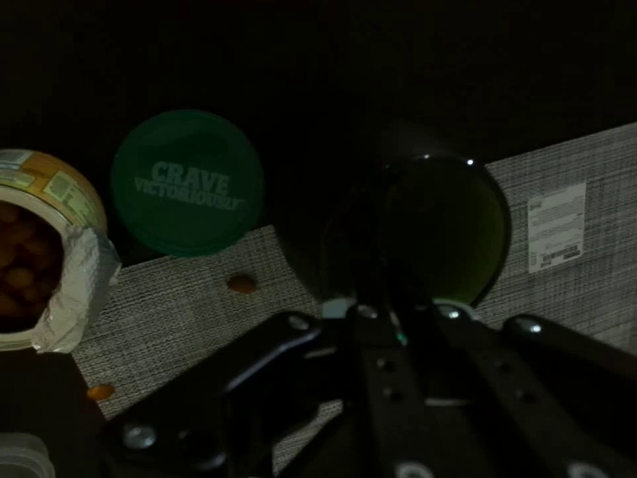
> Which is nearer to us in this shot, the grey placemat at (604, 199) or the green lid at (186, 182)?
the green lid
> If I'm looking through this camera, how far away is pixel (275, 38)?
about 10.2 inches
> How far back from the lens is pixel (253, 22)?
about 10.0 inches
